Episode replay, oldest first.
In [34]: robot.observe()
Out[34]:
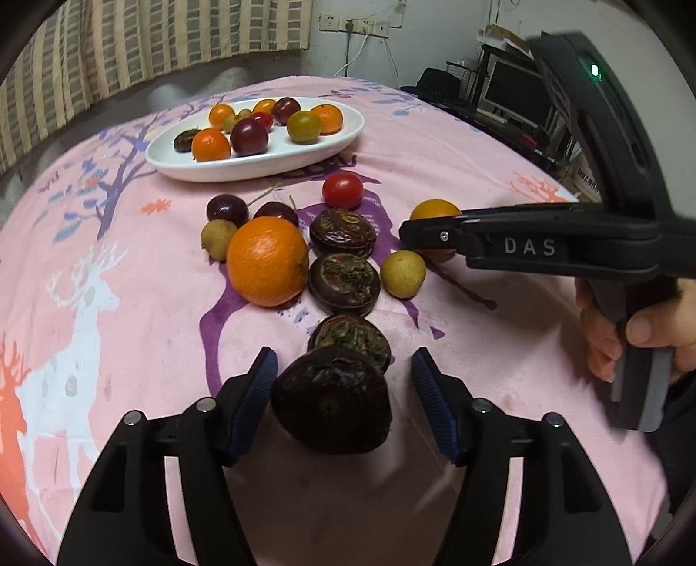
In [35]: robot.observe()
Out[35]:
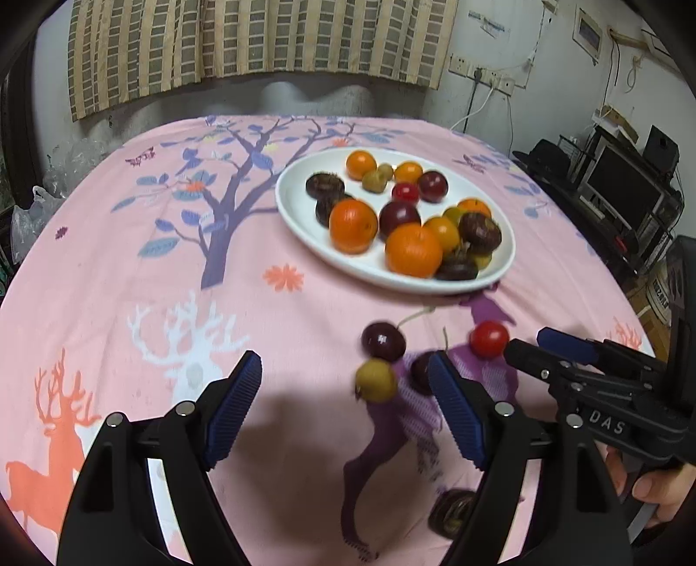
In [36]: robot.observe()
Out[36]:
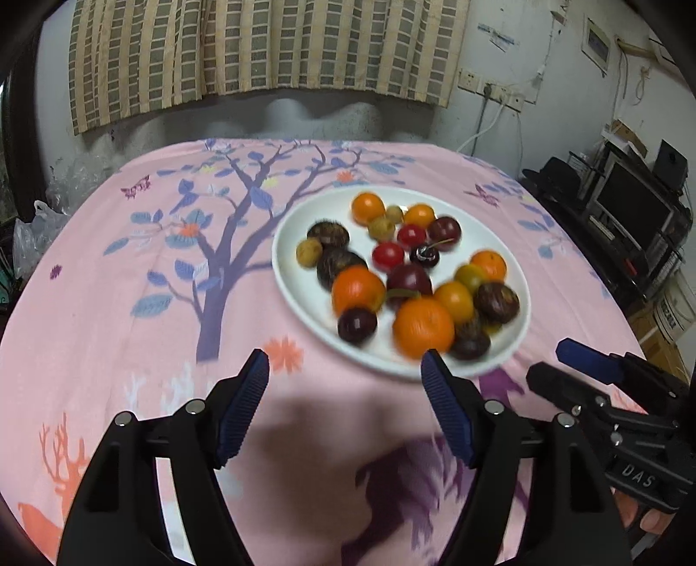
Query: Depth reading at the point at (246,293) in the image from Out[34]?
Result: 12.2 centimeters
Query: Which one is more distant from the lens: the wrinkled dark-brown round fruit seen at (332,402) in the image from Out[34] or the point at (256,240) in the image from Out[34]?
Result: The point at (256,240) in the image from Out[34]
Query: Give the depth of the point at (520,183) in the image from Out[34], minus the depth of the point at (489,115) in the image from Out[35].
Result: -59.8 centimeters
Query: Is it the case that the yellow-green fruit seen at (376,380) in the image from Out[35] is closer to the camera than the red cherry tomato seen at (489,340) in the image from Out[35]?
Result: Yep
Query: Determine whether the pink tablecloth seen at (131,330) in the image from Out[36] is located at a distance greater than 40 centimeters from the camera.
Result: Nope
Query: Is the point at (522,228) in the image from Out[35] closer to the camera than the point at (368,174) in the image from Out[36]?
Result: Yep
